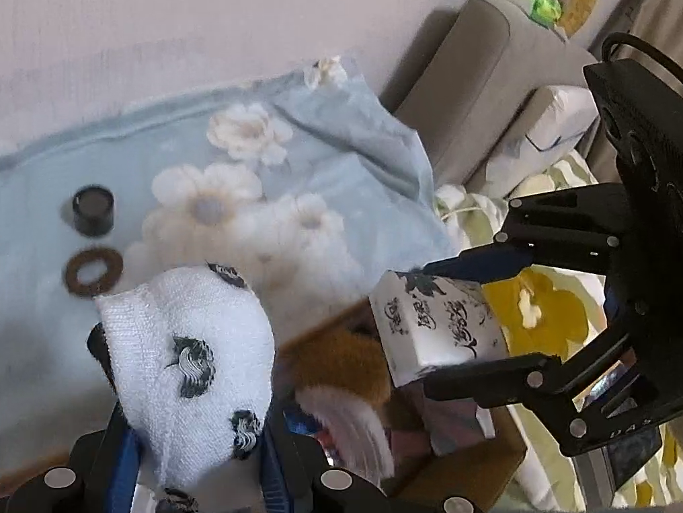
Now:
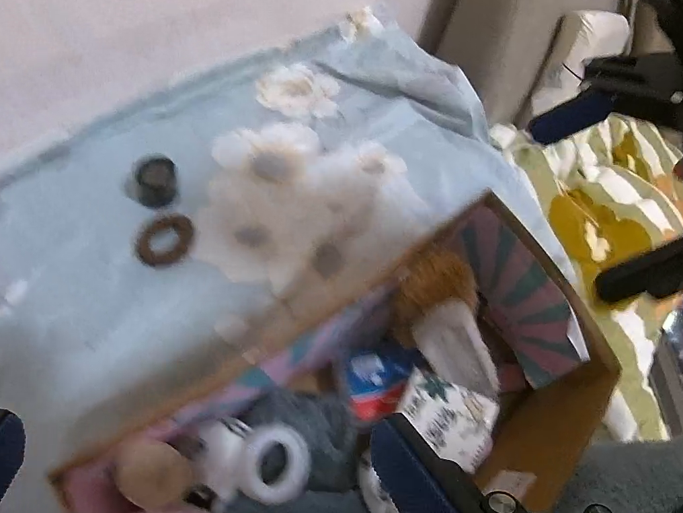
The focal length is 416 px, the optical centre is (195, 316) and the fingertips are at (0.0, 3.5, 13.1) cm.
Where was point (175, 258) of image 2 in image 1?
[100, 290]
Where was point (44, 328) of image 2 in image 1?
out of view
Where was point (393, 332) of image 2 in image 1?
[296, 395]
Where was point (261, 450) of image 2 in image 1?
[157, 493]
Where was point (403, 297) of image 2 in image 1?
[311, 366]
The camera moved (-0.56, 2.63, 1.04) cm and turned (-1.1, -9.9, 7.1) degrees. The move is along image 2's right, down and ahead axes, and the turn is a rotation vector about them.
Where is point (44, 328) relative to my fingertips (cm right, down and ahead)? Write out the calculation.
Match in image 1: out of view, so can't triangulate
Depth ≈ 32.3 cm
Right of the camera ≈ -12.4 cm
Down from the camera ≈ 1.0 cm
Offset = (right, down, depth) − fingertips = (-12.4, 1.0, 32.3) − (0.0, 3.5, 13.1) = (-12.4, -2.5, 19.2) cm
Between the fingers? no
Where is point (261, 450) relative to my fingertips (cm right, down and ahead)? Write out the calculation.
Match in image 1: (157, 493)
Lens distortion: too large to triangulate
Depth ≈ 22.1 cm
Right of the camera ≈ 3.6 cm
Down from the camera ≈ 7.4 cm
Offset = (right, down, depth) − fingertips = (3.6, 7.4, 22.1) − (0.0, 3.5, 13.1) = (3.6, 3.9, 9.0) cm
Between the fingers? no
